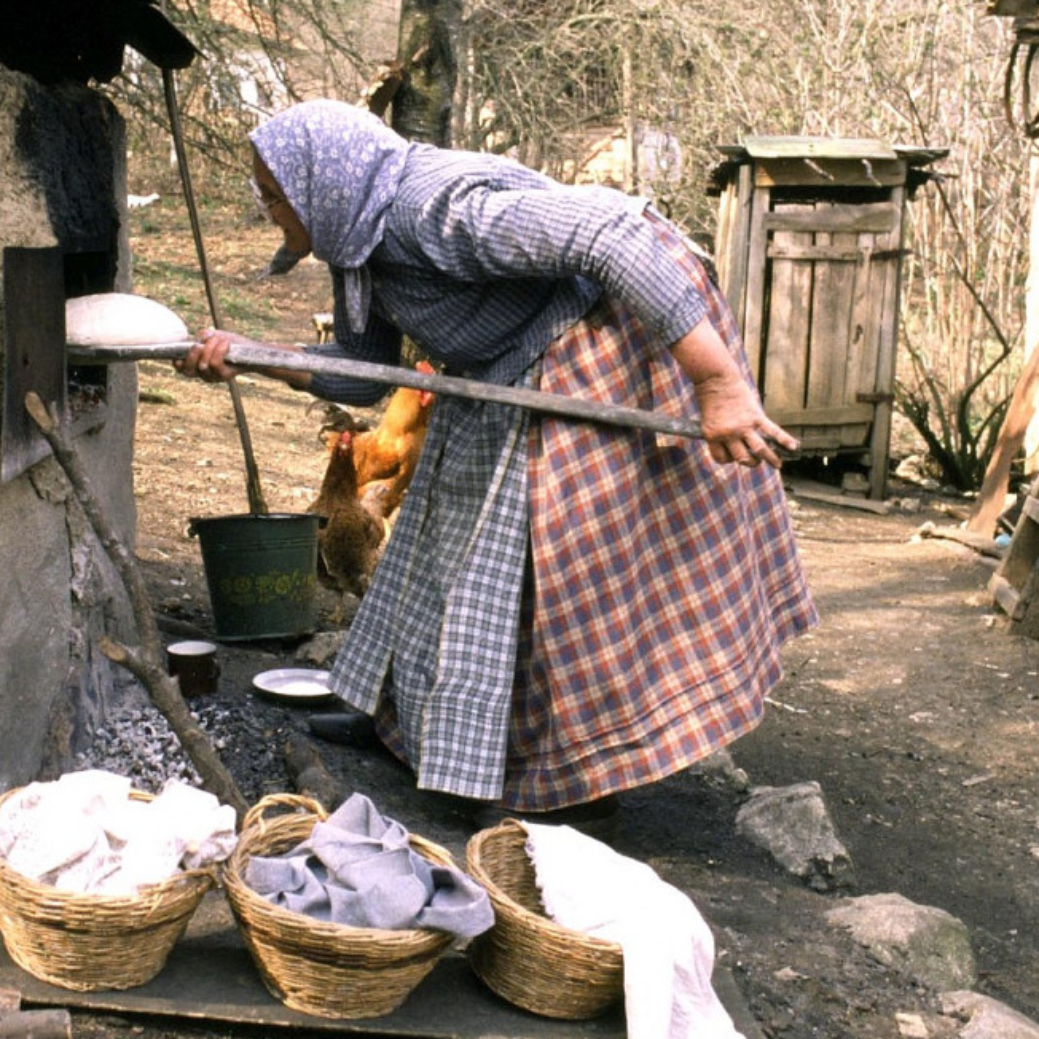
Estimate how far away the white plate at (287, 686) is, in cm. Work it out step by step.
Edges: (252, 686), (330, 686)
True span: about 23.4 cm
Apparent span = 330 - 252 = 78 px
Focal length: about 1500 px
Distance = focal length * true span / apparent span = 1500 * 23.4 / 78 = 450.0 cm
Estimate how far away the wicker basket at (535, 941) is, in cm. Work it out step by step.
Edges: (470, 838), (606, 1013)
True span: about 38.5 cm
Apparent span = sqrt((606 - 470)^2 + (1013 - 838)^2) = 222 px
Distance = focal length * true span / apparent span = 1500 * 38.5 / 222 = 260.1 cm
